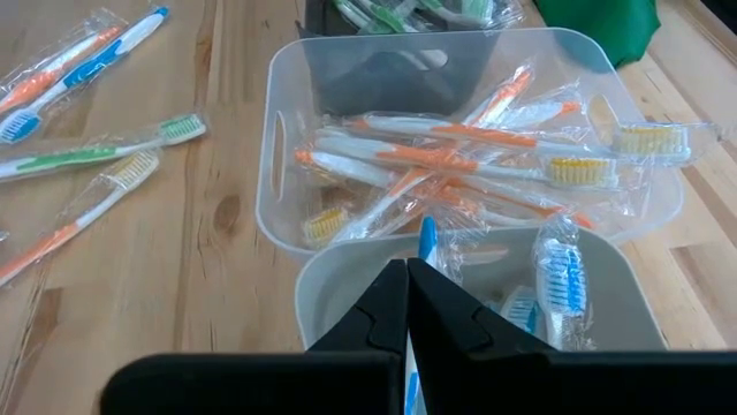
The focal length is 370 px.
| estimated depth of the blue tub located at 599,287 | 15.6 centimeters |
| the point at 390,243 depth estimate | 15.8 centimeters |
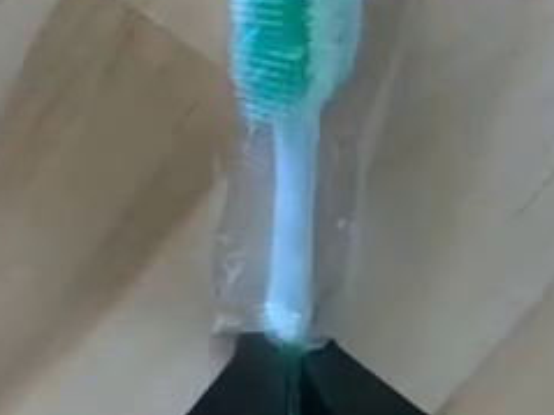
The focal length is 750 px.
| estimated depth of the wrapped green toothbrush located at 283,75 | 9.7 centimeters |
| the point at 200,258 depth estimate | 11.0 centimeters |
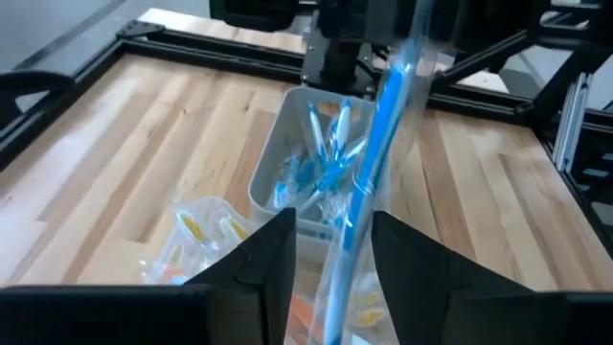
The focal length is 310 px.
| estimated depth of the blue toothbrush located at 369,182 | 10.3 centimeters |
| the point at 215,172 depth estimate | 38.7 centimeters |
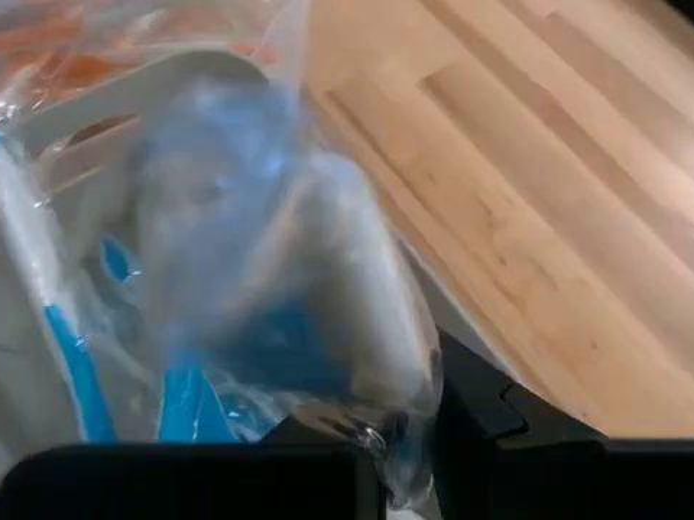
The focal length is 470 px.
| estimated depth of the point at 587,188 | 24.0 centimeters |
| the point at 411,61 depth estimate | 26.6 centimeters |
